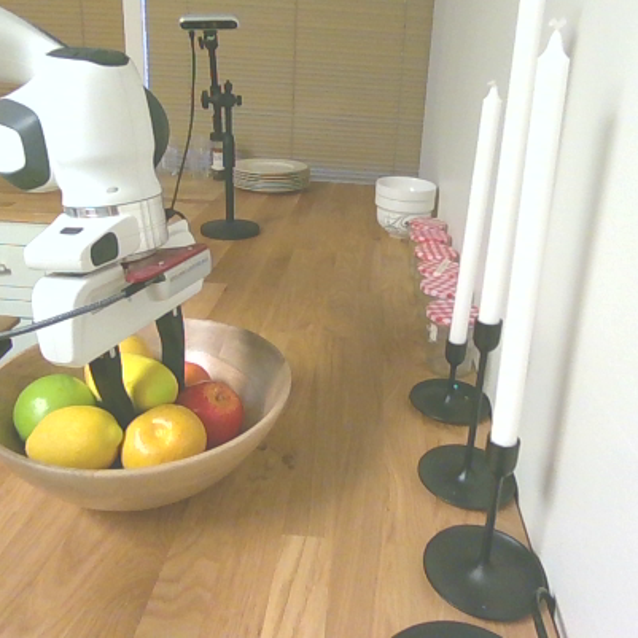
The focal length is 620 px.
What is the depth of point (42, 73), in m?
0.52
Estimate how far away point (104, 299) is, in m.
0.55
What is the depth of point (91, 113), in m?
0.51
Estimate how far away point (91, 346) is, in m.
0.53
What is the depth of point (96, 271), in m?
0.52
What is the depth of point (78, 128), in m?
0.51
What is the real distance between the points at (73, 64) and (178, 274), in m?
0.23
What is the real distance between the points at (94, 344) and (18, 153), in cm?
18.0
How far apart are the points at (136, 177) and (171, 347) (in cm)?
19.5
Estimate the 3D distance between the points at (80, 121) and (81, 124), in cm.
0.3
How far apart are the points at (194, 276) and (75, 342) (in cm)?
17.3
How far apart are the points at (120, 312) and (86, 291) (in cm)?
4.6
